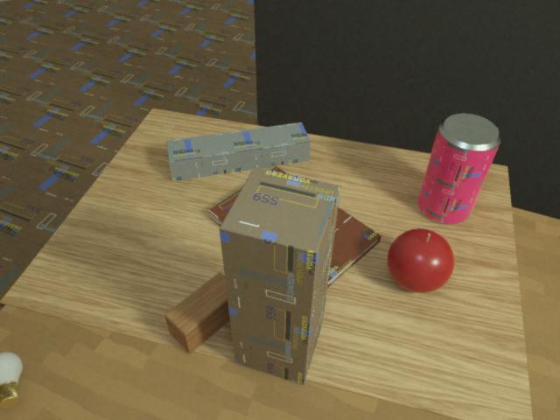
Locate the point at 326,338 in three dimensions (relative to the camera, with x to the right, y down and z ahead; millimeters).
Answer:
(47, 128, 488)

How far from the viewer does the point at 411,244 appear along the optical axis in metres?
0.495

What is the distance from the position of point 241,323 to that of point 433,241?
217 mm

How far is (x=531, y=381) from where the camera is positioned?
46.0 centimetres

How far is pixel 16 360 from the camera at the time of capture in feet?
1.464

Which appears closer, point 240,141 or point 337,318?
point 337,318

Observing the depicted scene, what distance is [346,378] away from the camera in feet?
1.503

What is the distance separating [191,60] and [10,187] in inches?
36.34

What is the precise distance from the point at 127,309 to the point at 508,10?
2.242 feet

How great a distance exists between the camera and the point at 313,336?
43.3 centimetres

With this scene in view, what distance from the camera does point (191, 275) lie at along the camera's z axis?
0.541 meters

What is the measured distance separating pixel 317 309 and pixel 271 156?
0.979 ft

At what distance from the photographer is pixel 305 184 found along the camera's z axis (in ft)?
1.184

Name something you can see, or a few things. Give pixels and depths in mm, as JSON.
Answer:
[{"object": "block", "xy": [199, 314], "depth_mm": 461}, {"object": "can", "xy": [458, 167], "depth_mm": 532}]

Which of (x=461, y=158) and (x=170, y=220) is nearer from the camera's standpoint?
(x=461, y=158)

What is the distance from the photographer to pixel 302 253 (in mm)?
320

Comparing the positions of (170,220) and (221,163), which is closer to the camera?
(170,220)

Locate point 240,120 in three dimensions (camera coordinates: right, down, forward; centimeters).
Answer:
(-14.6, -32.8, 178.2)
